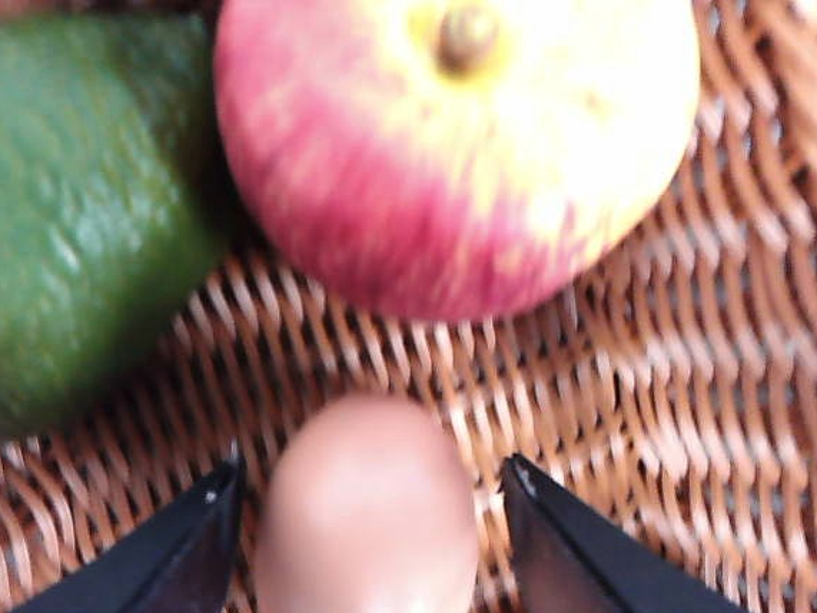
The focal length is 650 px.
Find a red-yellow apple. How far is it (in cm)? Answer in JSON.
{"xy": [454, 128], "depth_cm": 7.7}
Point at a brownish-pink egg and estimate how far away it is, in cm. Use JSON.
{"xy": [367, 536], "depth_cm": 11.1}
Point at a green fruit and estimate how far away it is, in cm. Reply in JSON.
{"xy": [35, 222], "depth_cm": 9.3}
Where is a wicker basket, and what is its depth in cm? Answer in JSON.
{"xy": [648, 393], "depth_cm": 14.1}
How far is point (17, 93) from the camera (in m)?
0.090
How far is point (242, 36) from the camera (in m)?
0.079
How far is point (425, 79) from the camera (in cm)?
7.7
